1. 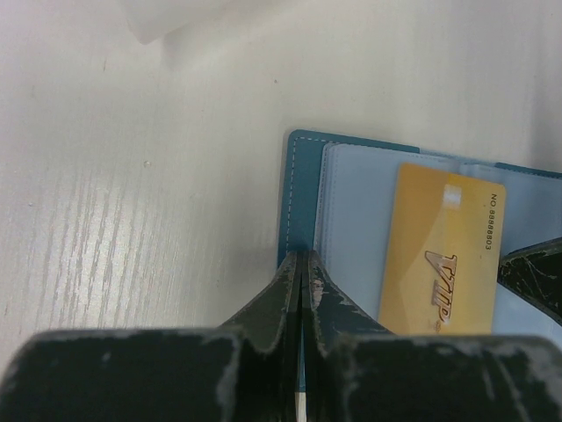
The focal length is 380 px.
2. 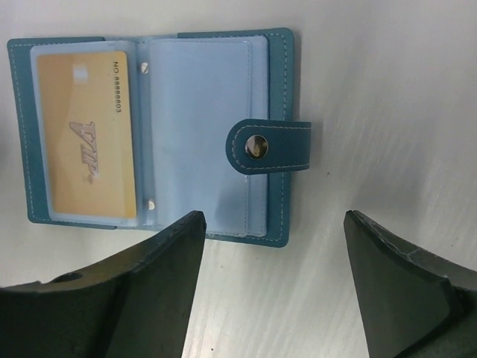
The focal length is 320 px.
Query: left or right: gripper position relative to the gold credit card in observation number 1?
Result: left
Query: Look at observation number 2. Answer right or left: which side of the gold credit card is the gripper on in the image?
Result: right
